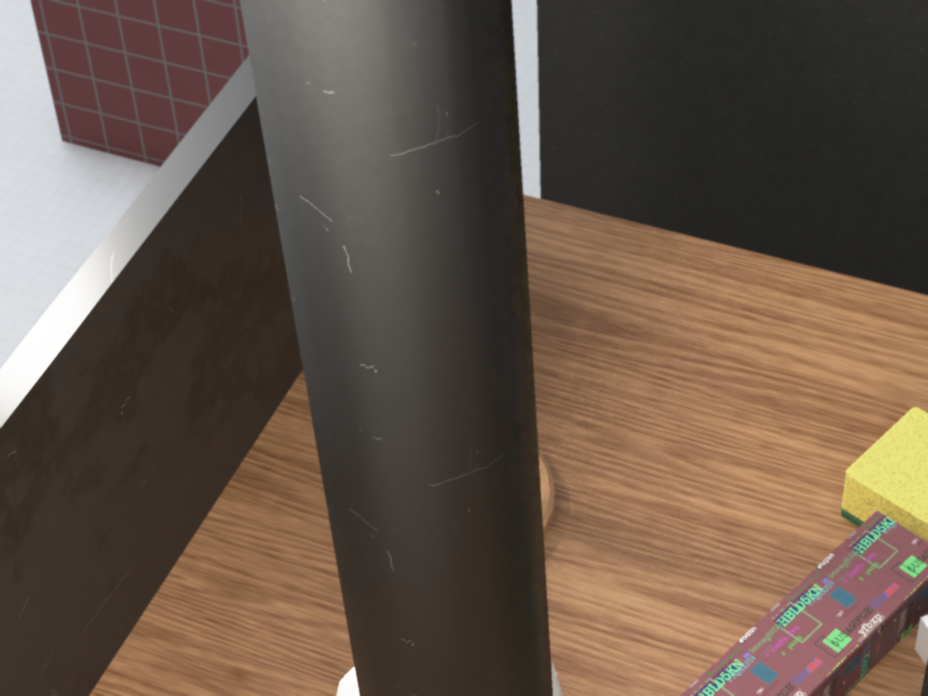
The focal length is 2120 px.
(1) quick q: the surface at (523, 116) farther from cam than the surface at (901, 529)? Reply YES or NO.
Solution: YES
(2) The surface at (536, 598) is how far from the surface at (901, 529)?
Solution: Roughly 14.9 in
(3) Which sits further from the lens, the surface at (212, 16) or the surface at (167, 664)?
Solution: The surface at (212, 16)
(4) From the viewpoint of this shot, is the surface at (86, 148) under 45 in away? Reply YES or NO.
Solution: NO
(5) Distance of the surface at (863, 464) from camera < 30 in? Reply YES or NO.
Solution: NO
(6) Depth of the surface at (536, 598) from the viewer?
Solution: Roughly 33.2 in
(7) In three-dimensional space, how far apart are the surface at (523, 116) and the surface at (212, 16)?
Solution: Roughly 18.4 in
